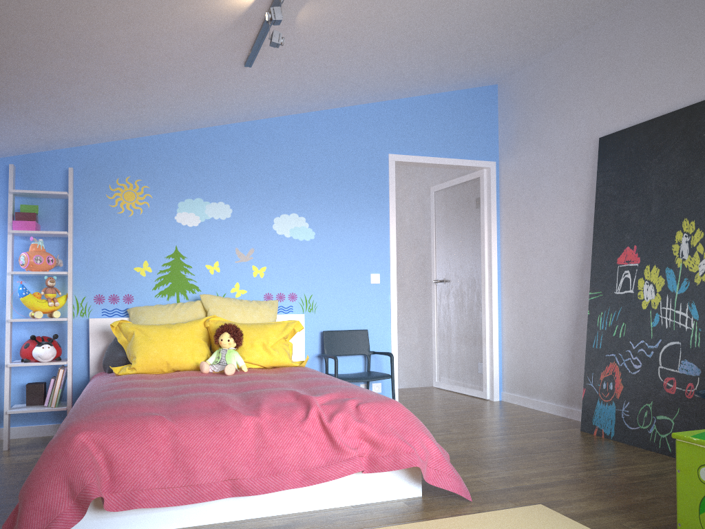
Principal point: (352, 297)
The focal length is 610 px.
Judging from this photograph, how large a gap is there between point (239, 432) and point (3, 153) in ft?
9.26

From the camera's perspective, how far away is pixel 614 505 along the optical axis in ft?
8.69

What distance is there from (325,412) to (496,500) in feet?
2.85

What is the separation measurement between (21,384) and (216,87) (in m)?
2.40

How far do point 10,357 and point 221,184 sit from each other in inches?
73.7

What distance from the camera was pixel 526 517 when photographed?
250cm

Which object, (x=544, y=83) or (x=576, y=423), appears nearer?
(x=576, y=423)

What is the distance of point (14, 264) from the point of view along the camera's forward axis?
4161mm

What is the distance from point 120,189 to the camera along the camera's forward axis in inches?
173

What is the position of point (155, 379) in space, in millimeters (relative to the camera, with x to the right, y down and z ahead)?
(-1153, 480, 3577)

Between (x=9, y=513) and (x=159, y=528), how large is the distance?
0.76 metres

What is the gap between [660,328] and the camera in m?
3.59

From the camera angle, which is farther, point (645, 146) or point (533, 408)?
point (533, 408)

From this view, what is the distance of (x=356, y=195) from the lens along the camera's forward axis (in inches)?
197

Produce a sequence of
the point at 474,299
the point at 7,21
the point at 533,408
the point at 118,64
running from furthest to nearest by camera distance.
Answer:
the point at 474,299
the point at 533,408
the point at 118,64
the point at 7,21

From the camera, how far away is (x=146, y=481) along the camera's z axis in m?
2.35

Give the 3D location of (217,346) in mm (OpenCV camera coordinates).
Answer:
(-887, 319, 3995)

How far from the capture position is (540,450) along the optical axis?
3.64 m

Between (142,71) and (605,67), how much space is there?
10.0 ft

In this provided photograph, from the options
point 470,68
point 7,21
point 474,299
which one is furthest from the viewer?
point 474,299

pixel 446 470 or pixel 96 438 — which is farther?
pixel 446 470

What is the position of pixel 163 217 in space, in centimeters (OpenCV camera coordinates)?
(-139, -59, 449)

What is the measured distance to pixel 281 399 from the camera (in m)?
2.82
